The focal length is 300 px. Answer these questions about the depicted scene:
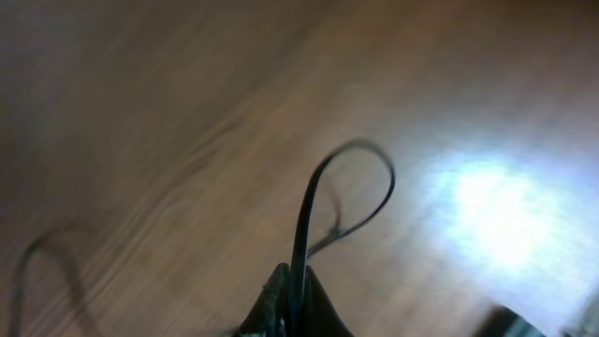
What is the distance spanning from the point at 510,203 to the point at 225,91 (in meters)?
0.301

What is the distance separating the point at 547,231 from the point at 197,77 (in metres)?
0.377

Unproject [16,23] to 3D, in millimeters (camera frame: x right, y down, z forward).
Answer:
(-265, -136, 286)

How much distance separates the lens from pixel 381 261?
29.5cm

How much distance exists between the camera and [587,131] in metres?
0.301

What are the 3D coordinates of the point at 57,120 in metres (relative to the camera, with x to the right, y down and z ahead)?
(-0.228, -0.045, 0.287)

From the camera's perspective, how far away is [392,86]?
29.5cm

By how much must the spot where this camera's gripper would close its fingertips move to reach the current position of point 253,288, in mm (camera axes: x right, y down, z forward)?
(-42, 82, 197)

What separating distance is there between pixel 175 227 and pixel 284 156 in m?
0.124

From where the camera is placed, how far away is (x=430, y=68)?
29.6 cm

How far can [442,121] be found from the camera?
0.973 feet

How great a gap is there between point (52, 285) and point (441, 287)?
375mm

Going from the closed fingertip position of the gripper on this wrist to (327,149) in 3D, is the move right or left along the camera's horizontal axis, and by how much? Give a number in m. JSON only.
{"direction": "right", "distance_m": 0.029}

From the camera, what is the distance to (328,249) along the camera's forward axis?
0.293 metres

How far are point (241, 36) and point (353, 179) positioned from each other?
0.175m

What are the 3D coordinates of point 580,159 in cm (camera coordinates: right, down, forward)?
(28.4, -0.8, 30.1)

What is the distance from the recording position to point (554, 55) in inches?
11.79

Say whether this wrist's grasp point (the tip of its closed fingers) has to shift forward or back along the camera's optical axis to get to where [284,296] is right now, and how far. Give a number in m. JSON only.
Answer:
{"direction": "back", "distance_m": 0.023}

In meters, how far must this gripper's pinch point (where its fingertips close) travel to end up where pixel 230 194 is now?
0.206

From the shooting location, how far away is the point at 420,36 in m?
0.296

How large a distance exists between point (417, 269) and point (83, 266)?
322 millimetres

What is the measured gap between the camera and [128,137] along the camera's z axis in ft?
0.946
